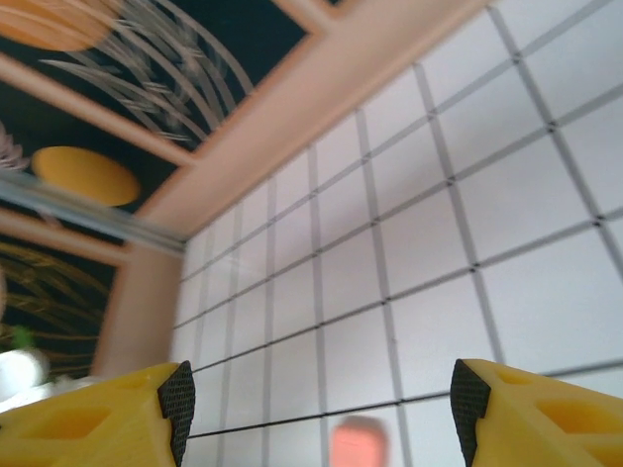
What's the front-to-back distance from the spot at (342, 238) to the spot at (34, 217), relative to the camera?
(A) 29 in
(B) 17 in
(C) 10 in
-> (C) 10 in
Which is nearer in depth, the spot at (418, 228) or the spot at (308, 10)?
(A) the spot at (308, 10)
(B) the spot at (418, 228)
-> (B) the spot at (418, 228)
From the camera, how far is the spot at (169, 233)?
(A) 24 in
(B) 54 in
(C) 82 in
(D) 36 in
-> (D) 36 in
Range to the spot at (611, 389)?
(A) 10 in
(B) 5 in
-> (A) 10 in
Tell me how far into the scene the spot at (220, 13) sits, measured from the camera.
(A) 11 in
(B) 19 in
-> (B) 19 in
Estimate the real-world distance between the spot at (169, 233) and the spot at (342, 238).
(A) 22 in
(B) 12 in
(C) 6 in
-> (A) 22 in
Roughly how far is the spot at (611, 389) from the spot at (308, 10) in the actual scene?
(A) 10 in
(B) 6 in
(C) 19 in
-> (C) 19 in
